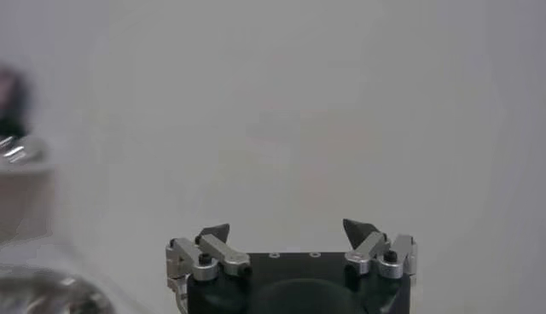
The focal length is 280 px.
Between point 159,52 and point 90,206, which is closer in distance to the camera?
point 159,52

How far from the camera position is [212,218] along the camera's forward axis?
0.589 m

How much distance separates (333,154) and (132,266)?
0.586 m

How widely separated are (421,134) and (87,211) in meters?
0.873

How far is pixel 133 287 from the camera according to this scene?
70.4 cm

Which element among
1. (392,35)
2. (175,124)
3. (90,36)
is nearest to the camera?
(392,35)

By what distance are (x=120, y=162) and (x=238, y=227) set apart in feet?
1.337

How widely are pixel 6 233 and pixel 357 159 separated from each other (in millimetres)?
1266

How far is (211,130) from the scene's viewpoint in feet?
1.950

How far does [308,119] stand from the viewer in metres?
0.495

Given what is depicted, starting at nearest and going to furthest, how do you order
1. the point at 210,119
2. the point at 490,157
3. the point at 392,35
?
1. the point at 490,157
2. the point at 392,35
3. the point at 210,119

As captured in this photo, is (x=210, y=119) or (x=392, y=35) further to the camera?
(x=210, y=119)

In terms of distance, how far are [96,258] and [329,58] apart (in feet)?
2.611

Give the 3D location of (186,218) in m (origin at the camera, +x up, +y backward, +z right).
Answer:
(-0.124, -0.626, -0.199)

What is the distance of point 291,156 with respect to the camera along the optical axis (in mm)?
510

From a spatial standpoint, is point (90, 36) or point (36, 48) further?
point (36, 48)

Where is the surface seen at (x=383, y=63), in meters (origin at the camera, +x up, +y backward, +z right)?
(0.155, -0.441, 0.170)

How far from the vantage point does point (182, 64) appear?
2.085 ft

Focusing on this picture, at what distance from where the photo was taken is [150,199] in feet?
2.253

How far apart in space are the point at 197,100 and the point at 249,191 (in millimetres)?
235

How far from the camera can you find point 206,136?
0.602 metres

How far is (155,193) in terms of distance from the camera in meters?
0.678

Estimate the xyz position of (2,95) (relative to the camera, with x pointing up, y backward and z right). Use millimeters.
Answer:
(234, -980, -960)
